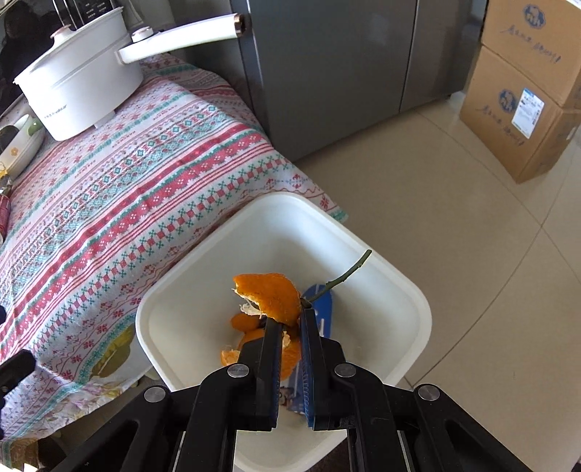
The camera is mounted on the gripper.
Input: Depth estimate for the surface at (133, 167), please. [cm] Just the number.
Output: 26.3
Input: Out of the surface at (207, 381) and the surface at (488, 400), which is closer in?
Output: surface at (207, 381)
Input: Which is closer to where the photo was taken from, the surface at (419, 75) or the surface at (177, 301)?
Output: surface at (177, 301)
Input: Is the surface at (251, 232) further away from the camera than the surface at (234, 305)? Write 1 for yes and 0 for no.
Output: 0
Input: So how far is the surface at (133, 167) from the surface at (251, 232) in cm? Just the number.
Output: 16.2
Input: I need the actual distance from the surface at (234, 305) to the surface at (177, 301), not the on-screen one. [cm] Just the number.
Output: 9.5
